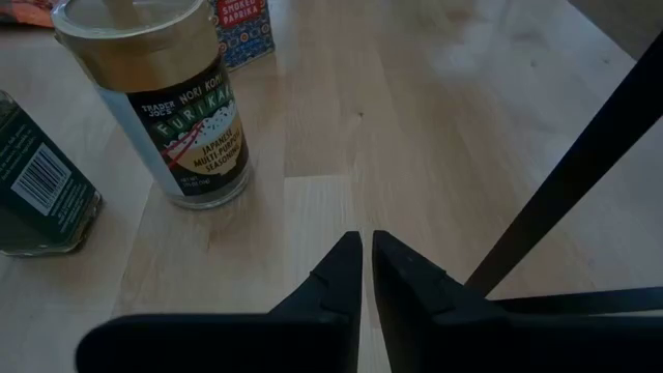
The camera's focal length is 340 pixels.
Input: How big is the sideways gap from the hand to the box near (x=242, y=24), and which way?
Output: Left by 9 cm.
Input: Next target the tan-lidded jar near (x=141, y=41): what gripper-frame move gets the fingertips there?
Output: Left by 9 cm; up by 6 cm; forward by 5 cm.
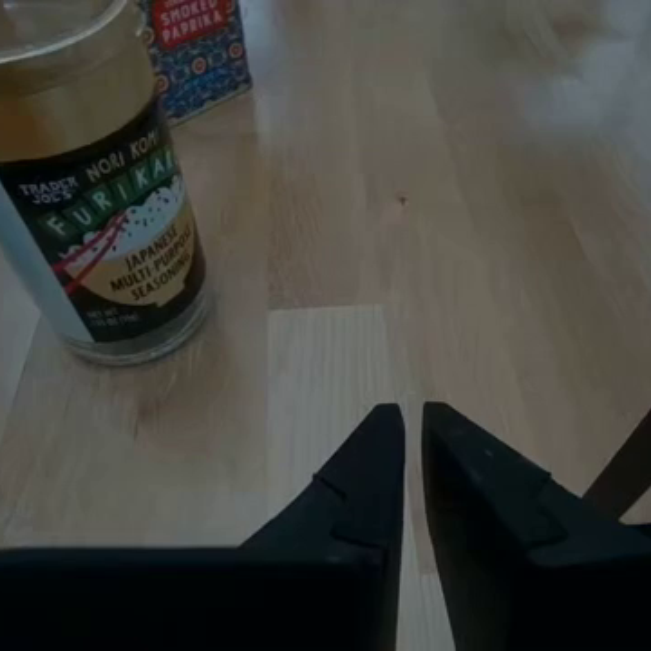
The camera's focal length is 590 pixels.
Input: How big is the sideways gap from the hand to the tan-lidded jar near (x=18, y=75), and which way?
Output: Left by 9 cm.
